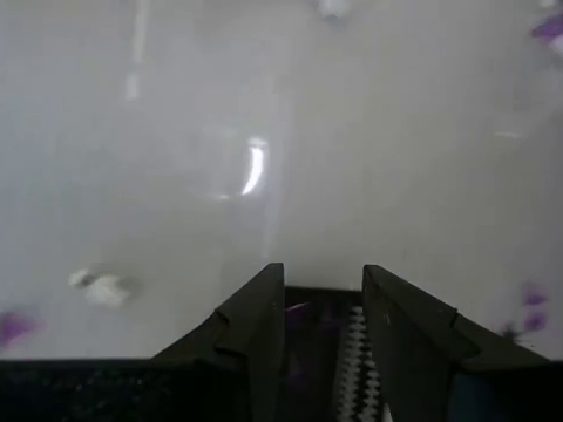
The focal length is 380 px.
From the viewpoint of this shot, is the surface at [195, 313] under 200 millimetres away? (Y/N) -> N
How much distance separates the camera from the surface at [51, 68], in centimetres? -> 25
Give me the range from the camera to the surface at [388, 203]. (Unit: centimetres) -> 32
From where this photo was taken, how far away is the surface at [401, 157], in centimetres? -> 33
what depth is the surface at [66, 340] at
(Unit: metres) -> 0.26
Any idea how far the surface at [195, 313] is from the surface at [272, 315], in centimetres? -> 22
